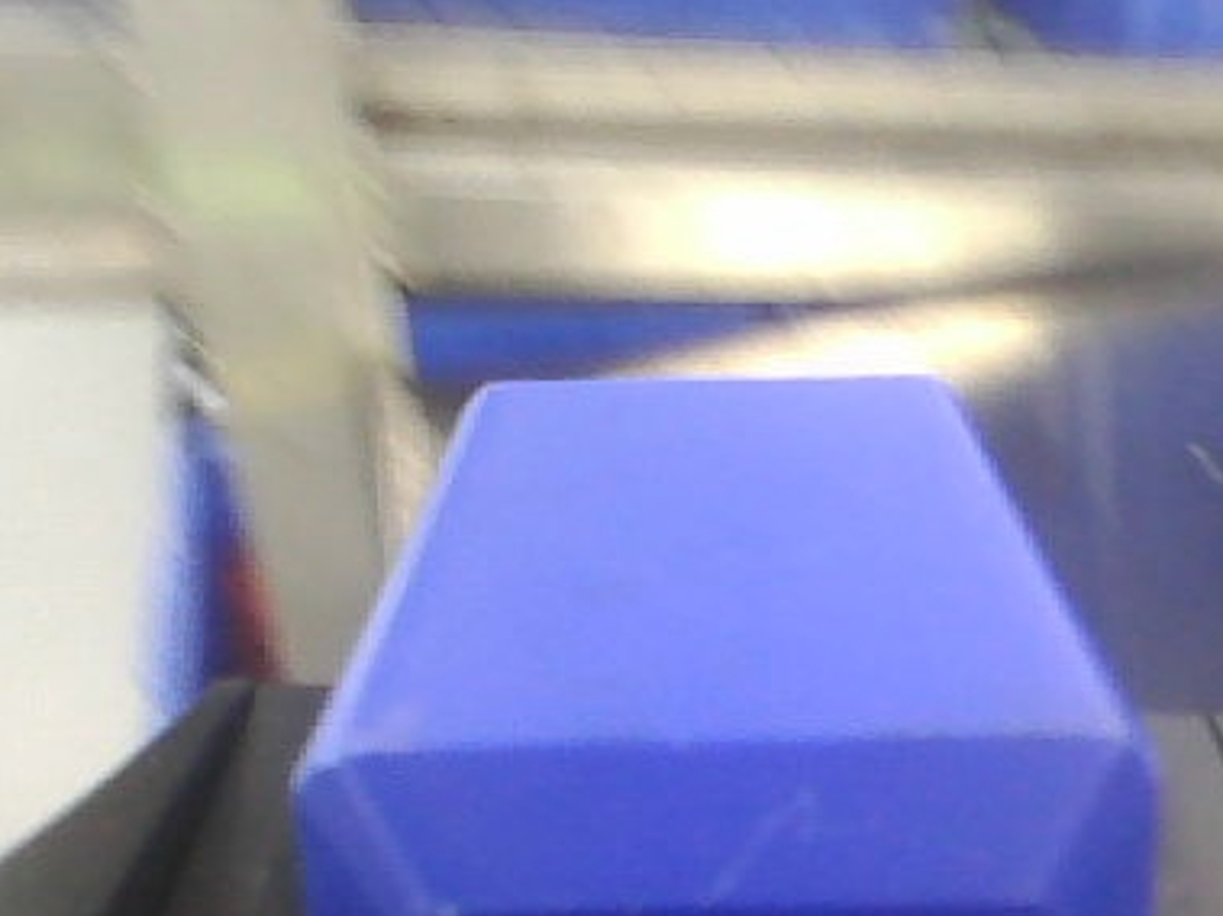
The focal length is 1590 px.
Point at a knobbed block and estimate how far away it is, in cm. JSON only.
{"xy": [721, 637], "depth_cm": 8.6}
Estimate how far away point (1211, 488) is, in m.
0.502
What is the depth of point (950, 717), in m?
0.076
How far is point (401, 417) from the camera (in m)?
0.543
